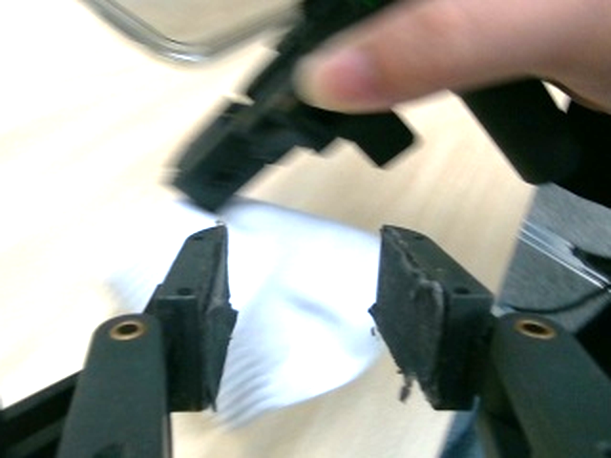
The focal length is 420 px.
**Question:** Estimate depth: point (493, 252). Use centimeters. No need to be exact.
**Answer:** approximately 24 cm

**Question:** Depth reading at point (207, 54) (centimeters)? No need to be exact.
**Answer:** approximately 27 cm

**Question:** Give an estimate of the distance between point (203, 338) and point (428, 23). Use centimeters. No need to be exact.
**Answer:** approximately 8 cm

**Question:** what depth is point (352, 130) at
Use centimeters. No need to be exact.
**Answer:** approximately 13 cm

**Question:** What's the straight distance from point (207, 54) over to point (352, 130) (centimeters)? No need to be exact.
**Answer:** approximately 18 cm

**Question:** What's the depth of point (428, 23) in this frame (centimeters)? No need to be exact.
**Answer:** approximately 9 cm

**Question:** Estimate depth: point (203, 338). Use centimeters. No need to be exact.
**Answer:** approximately 7 cm

